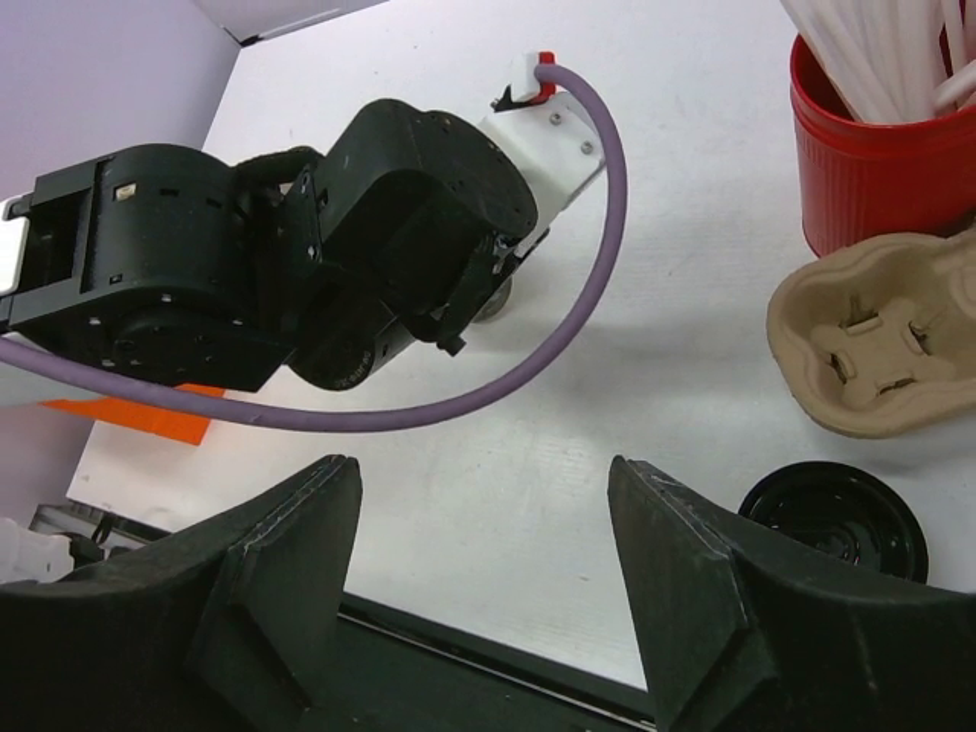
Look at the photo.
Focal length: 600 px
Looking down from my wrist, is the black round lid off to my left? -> No.
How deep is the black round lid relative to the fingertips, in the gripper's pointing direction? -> About 7.1 centimeters.
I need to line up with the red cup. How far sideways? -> 20.0 centimeters to the right.
